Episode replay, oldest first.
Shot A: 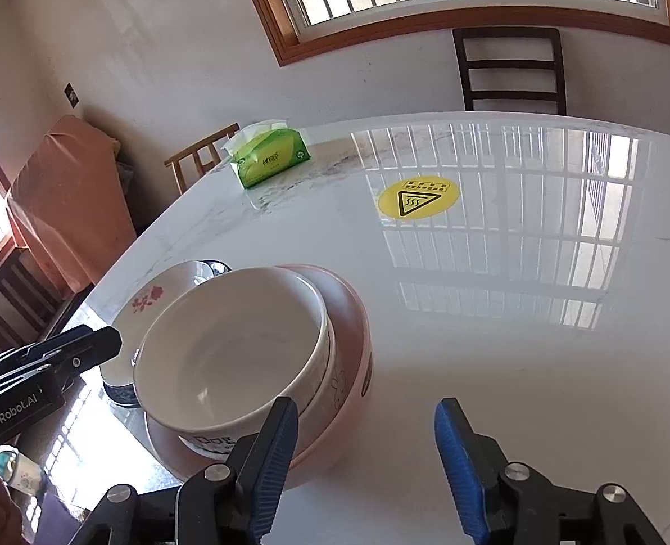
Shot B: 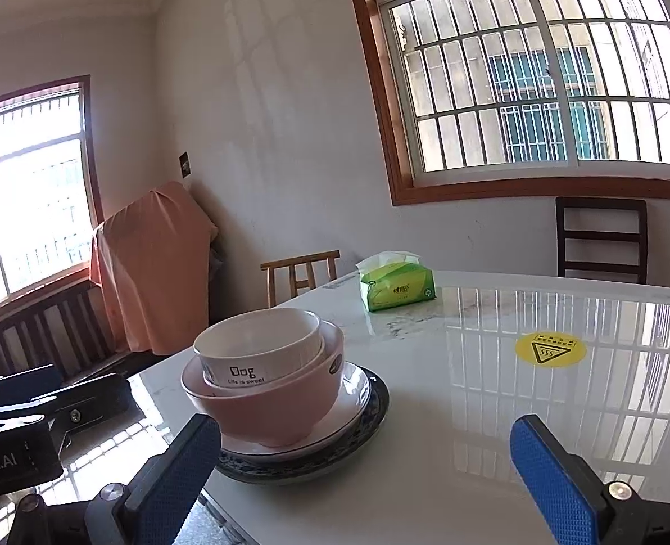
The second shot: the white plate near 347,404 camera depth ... 30.8 centimeters
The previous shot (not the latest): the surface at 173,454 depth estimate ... 15.0 centimeters
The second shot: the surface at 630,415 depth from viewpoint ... 21.1 centimeters
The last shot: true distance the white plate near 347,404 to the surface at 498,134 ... 138.0 centimeters
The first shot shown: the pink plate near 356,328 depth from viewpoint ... 17.3 centimeters
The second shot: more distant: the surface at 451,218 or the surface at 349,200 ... the surface at 349,200
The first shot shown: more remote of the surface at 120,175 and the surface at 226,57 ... the surface at 120,175
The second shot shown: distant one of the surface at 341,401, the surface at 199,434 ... the surface at 341,401
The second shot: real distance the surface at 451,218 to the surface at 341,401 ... 113.9 centimeters
